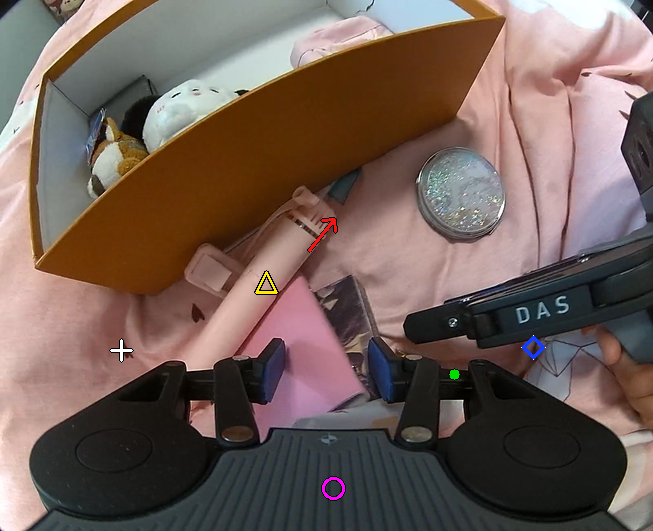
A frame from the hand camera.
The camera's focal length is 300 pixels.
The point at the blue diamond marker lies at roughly 169 mm from the camera.
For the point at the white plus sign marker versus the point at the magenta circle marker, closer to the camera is the point at the magenta circle marker.
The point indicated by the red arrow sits 191 mm from the camera.
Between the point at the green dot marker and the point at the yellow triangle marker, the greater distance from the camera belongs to the point at the yellow triangle marker.
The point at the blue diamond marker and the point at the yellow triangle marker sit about 183 mm from each other.
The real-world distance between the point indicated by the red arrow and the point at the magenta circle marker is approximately 164 mm.
